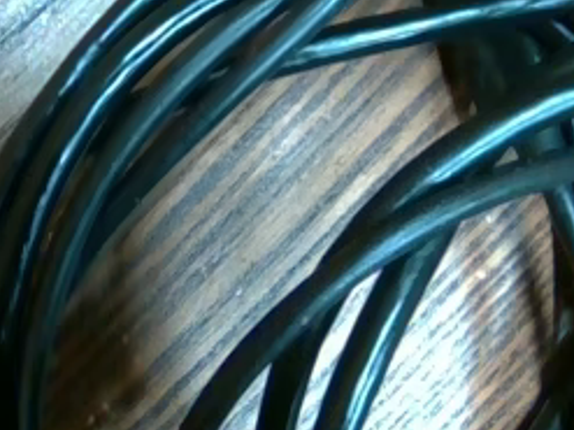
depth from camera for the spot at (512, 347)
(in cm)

Roughly 13.1 centimeters.

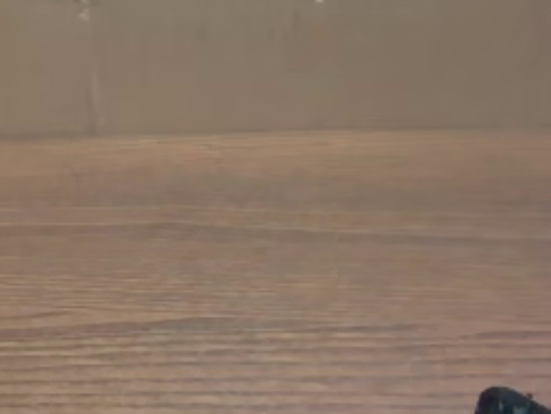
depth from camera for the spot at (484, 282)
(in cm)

Roughly 44.9 centimeters.

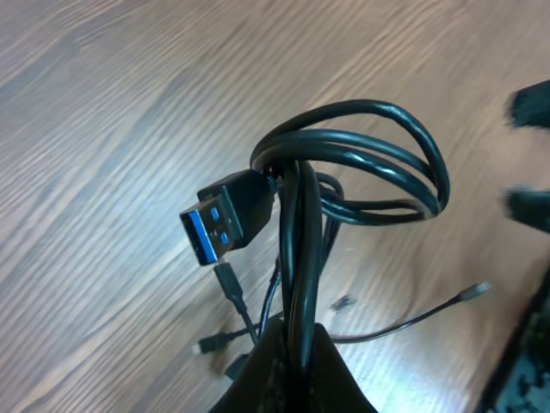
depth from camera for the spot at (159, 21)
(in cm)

Roughly 41.0 centimeters.

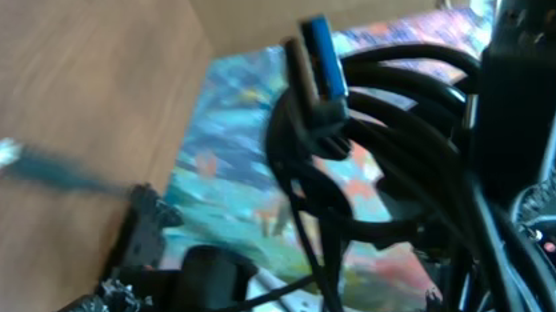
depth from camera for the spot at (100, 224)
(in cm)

Roughly 49.9 centimeters.

